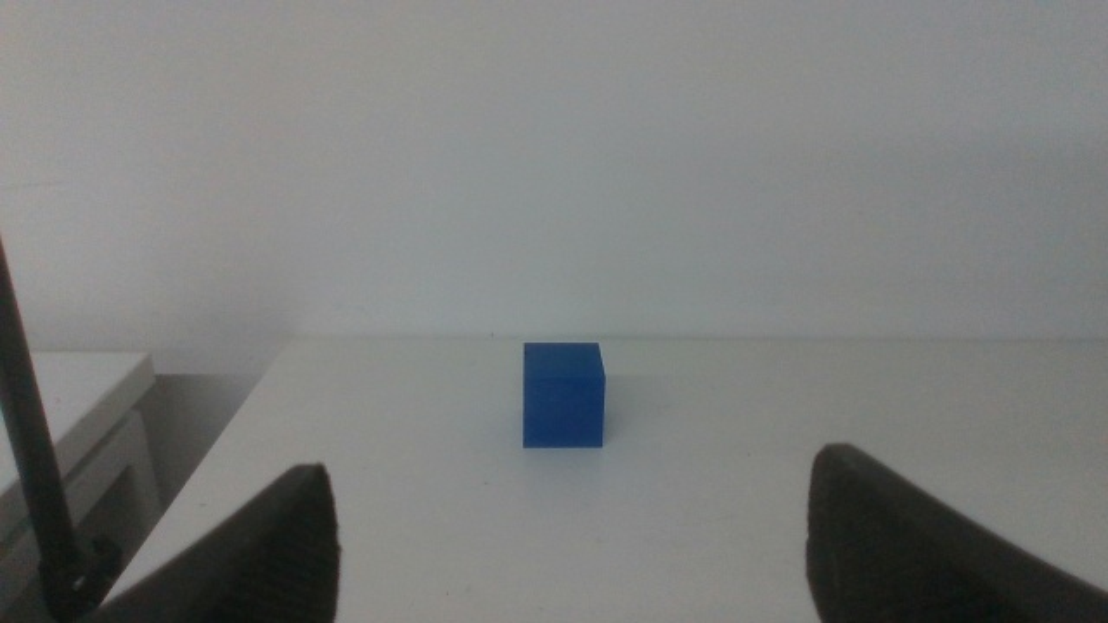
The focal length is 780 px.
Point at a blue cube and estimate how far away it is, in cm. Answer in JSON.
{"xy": [566, 397], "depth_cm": 47.9}
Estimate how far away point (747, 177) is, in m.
0.600
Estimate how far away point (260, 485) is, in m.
0.464
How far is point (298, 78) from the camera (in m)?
0.573
